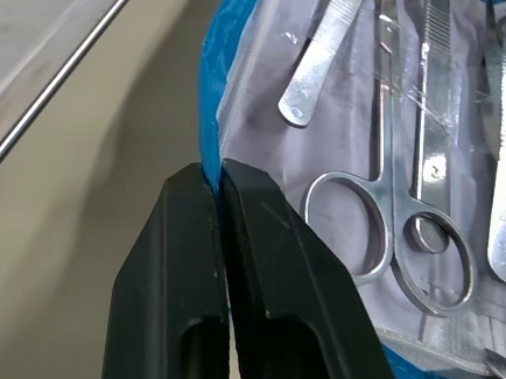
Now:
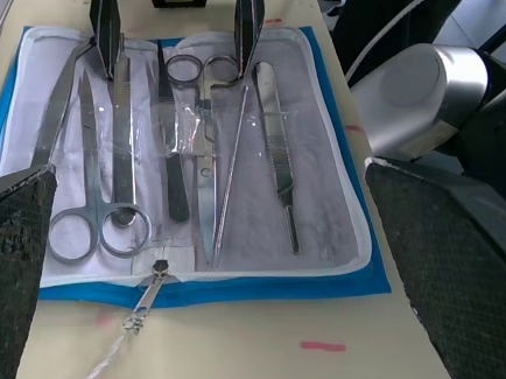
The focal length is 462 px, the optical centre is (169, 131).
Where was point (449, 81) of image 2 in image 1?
out of view
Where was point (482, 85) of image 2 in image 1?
out of view
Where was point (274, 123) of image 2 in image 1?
out of view
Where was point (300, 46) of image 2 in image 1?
out of view
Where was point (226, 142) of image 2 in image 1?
out of view
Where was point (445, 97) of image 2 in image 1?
out of view
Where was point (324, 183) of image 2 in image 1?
out of view
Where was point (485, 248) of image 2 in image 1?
on the gripper
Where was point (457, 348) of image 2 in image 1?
on the gripper
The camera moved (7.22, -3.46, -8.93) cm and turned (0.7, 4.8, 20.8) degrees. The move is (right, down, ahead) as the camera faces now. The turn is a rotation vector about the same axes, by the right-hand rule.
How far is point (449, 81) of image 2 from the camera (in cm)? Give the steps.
Same point in image 1: out of view, so can't triangulate
Depth by eye ≈ 38.3 cm
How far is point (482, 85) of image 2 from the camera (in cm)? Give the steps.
Same point in image 1: out of view, so can't triangulate
Depth by eye ≈ 38.2 cm
